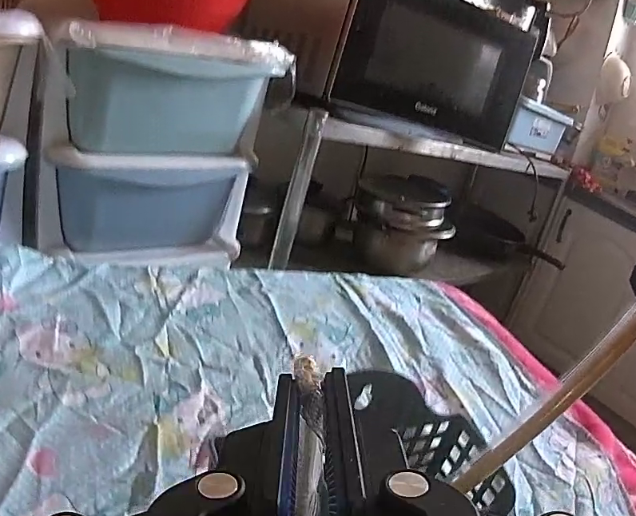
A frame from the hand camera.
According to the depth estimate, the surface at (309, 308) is 629 mm from the camera.
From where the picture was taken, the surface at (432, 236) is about 1127 mm away.
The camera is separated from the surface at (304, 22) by 817 mm.
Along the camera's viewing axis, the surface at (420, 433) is 305 mm out.
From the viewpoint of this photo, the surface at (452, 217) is 1547 mm away.
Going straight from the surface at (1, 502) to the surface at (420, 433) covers 298 mm.
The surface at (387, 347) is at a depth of 591 mm.
